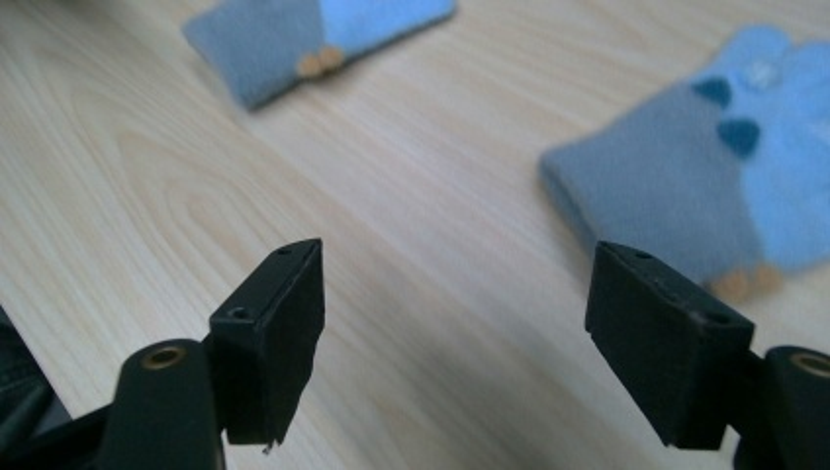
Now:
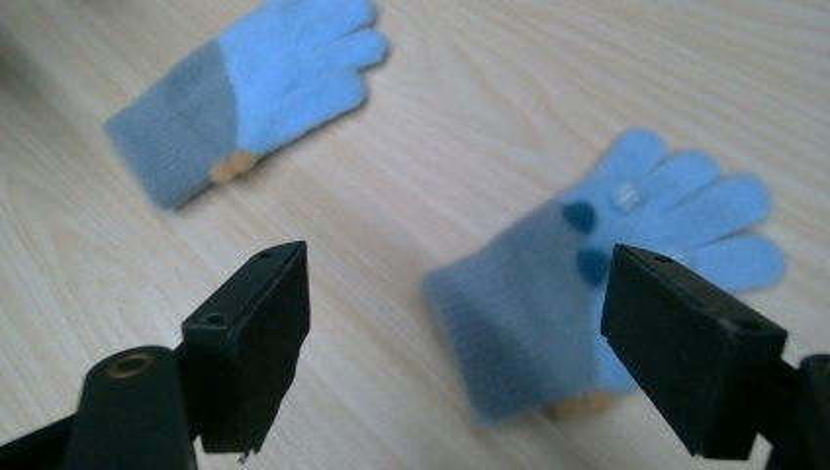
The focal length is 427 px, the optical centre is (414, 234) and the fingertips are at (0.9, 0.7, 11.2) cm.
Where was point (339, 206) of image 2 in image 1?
[433, 105]
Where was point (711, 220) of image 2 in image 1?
out of view
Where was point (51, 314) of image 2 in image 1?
[112, 213]
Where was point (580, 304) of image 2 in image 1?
[728, 176]
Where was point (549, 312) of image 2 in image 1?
[690, 186]
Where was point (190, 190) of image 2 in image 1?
[273, 85]
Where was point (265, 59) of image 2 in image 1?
out of view
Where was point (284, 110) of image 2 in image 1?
[372, 14]
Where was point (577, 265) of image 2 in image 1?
[719, 138]
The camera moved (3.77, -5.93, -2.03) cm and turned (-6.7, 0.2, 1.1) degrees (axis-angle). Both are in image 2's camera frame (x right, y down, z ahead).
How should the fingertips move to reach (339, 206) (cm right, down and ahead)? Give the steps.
Match in image 1: (433, 105)
Lens distortion: small
Without the rotation = (433, 105) rotated by (6.7, -0.2, -1.1) degrees = (429, 48)
Shift in y = 48 − 206 = -158 px
Pixels from centre = 48 − 234 = -186 px
Depth = (focal length × move down − pixels from centre × move ahead) ÷ shift = (427 × (-5.93) − (-186) × (-2.03)) ÷ (-158) = (-2532.11 − 377.58) ÷ (-158) = -2909.69 ÷ (-158) = 18.4 cm
Right of the camera = (x − centre x) × depth ÷ focal length = (339 − 414) × 18.4 ÷ 427 = -3.2 cm
Down from the camera = (y − centre y) × depth ÷ focal length = (206 − 234) × 18.4 ÷ 427 = -1.2 cm
From the fingertips = (right, down, depth) − fingertips = (-3.2, -1.2, 18.4) − (0.9, 0.7, 11.2) = (-4.1, -1.9, 7.2) cm
Between the fingers? no
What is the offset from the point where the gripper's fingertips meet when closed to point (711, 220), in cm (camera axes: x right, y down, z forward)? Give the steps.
Match in image 1: out of view, so can't triangulate
Depth ≈ 15.5 cm
Right of the camera = (x − centre x) × depth ÷ focal length = (711 − 414) × 15.5 ÷ 427 = 10.8 cm
Down from the camera = (y − centre y) × depth ÷ focal length = (220 − 234) × 15.5 ÷ 427 = -0.5 cm
From the fingertips = (right, down, depth) − fingertips = (10.8, -0.5, 15.5) − (0.9, 0.7, 11.2) = (9.9, -1.2, 4.3) cm
Between the fingers? no
